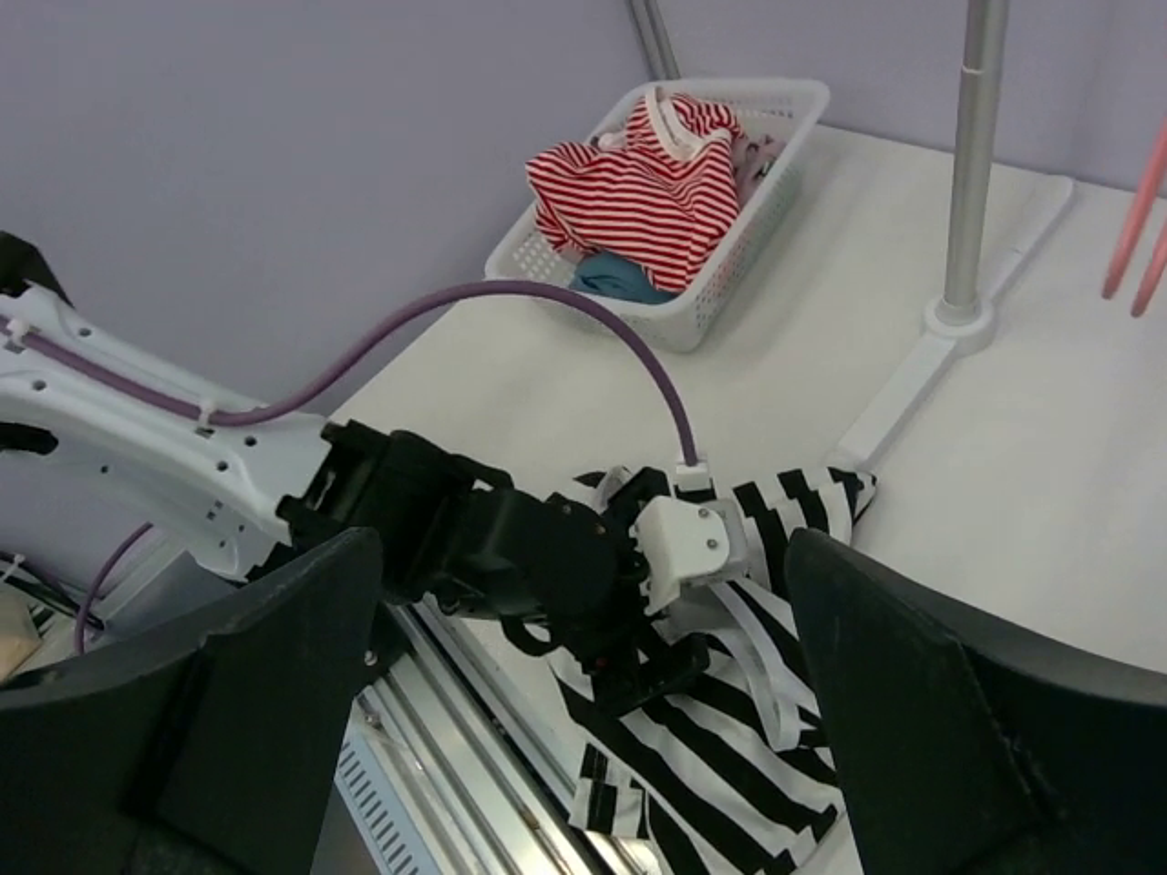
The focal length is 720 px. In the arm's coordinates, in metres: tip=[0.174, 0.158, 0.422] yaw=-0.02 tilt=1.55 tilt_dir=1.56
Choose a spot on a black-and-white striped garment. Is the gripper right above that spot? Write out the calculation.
Black-and-white striped garment: at (715, 773)
Spot straight below the gripper: (813, 844)
Error right in the image ~ -0.050 m
Error up in the image ~ 0.040 m
Image right, in the arm's axes = (cos(yaw), sin(yaw)) = (cos(-0.02), sin(-0.02)) = (1.000, -0.020)
Image up, in the arm's axes = (-sin(yaw), cos(yaw)) = (0.020, 1.000)
Move = error right * image right + error up * image up = -0.050 * (1.000, -0.020) + 0.040 * (0.020, 1.000) = (-0.049, 0.041) m
Goal = tip + move = (0.174, 0.158) + (-0.049, 0.041) = (0.125, 0.199) m
Length of the move = sqrt((-0.049)**2 + 0.041**2) = 0.064 m
Lined up (within 0.02 m)? 0.064 >= 0.02, so no
